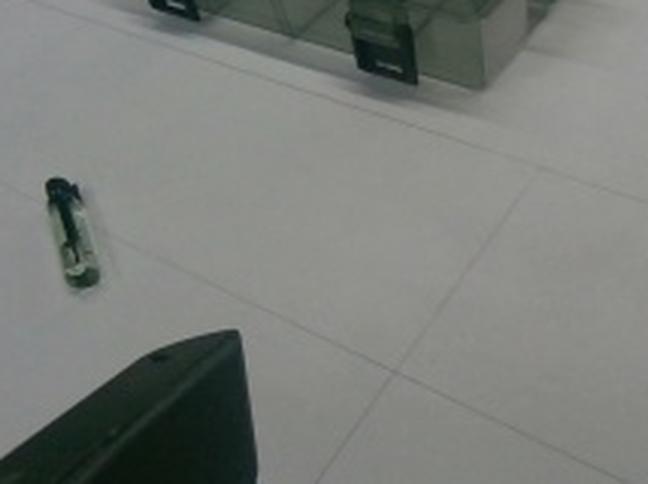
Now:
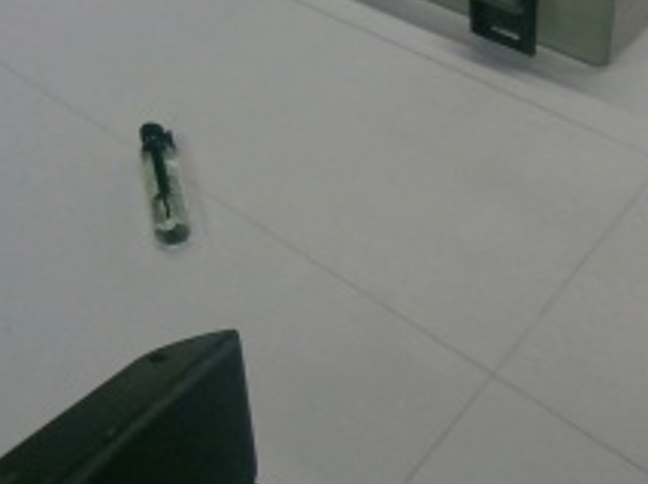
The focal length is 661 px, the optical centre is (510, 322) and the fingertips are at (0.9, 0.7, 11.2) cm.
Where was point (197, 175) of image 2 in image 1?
[104, 222]
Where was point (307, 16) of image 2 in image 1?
[203, 67]
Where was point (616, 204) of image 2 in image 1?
[500, 209]
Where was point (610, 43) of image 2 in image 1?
[484, 68]
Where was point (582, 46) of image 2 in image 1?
[460, 73]
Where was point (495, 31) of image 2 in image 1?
[380, 67]
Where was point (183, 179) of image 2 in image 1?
[91, 227]
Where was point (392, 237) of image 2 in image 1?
[293, 259]
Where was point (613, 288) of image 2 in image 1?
[502, 284]
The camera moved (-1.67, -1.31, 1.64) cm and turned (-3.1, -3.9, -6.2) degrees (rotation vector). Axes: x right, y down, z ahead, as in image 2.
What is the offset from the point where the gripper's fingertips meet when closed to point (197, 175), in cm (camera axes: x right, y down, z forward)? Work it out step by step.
Match in image 1: (104, 222)
Lens distortion: small
Corrected for the turn = (104, 222) rotated by (3.1, 3.9, 6.2) degrees = (174, 150)
Shift in y = 150 - 175 = -25 px
Pixels from centre = 150 - 322 = -172 px
Depth = (focal length · move down - pixels from centre · move ahead) / shift = (661 · (-1.31) - (-172) · 1.64) / (-25) = (-865.91 - (-282.08)) / (-25) = -583.83 / (-25) = 23.4 cm
Right of the camera ≈ -11.2 cm
Down from the camera ≈ -5.3 cm
From the fingertips = (right, down, depth) - fingertips = (-11.2, -5.3, 23.4) - (0.9, 0.7, 11.2) = (-12.1, -6.0, 12.2) cm
Would the fingertips close on that exact spot? no
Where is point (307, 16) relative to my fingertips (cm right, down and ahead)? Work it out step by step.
Match in image 1: (203, 67)
Lens distortion: small
Corrected for the turn = (203, 67) rotated by (3.1, 3.9, 6.2) degrees = (280, 3)
Shift in x = 280 - 307 = -27 px
Pixels from centre = 280 - 510 = -230 px
Depth = (focal length · move right - pixels from centre · move ahead) / shift = (661 · (-1.67) - (-230) · 1.64) / (-27) = (-1103.87 - (-377.2)) / (-27) = -726.67 / (-27) = 26.9 cm
Right of the camera = (x - centre x) · depth / focal length = (307 - 510) · 26.9 / 661 = -8.3 cm
Down from the camera = (y - centre y) · depth / focal length = (16 - 322) · 26.9 / 661 = -12.5 cm
From the fingertips = (right, down, depth) - fingertips = (-8.3, -12.5, 26.9) - (0.9, 0.7, 11.2) = (-9.2, -13.2, 15.7) cm
Would the fingertips close on that exact spot? no
